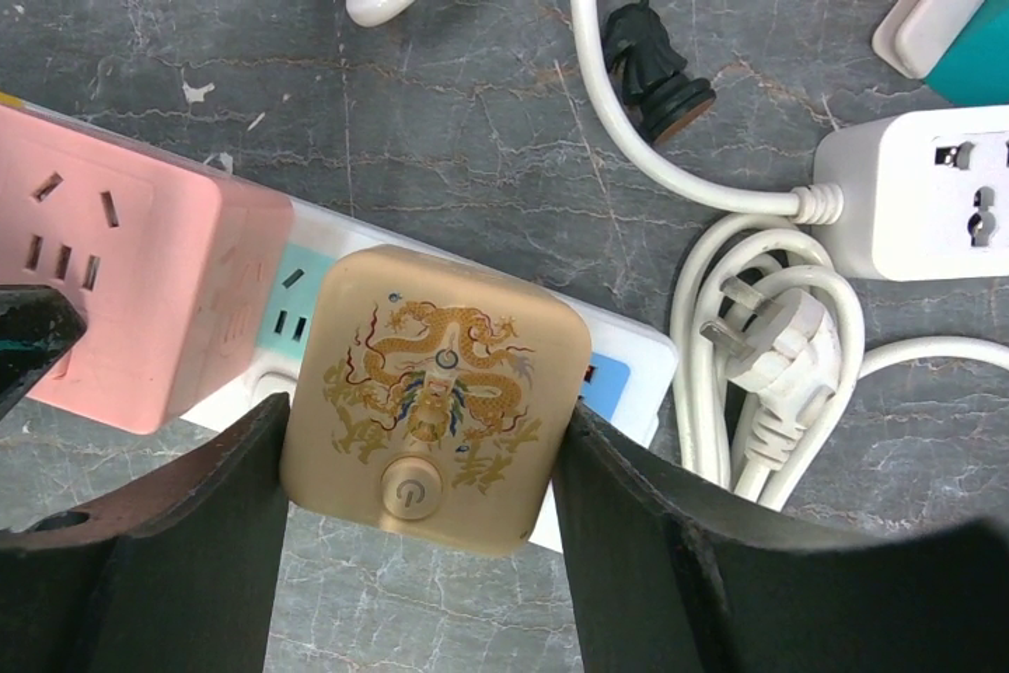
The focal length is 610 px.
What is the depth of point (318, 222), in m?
0.182
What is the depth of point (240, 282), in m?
0.152
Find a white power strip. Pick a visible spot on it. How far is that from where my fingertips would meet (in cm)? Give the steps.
Where the fingertips would meet: at (423, 407), depth ≈ 15.0 cm
White power strip: at (925, 168), depth ≈ 17.3 cm
Ahead = object depth - fingertip depth = 17.3 - 15.0 = 2.3 cm
Right of the fingertips ≈ 14.5 cm
Down from the fingertips ≈ -6.6 cm
Distance = √(ahead² + right² + down²) = √(2.3² + 14.5² + (-6.6)²) = 16.1 cm
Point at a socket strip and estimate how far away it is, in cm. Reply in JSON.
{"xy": [632, 349], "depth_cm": 18.5}
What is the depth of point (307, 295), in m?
0.186
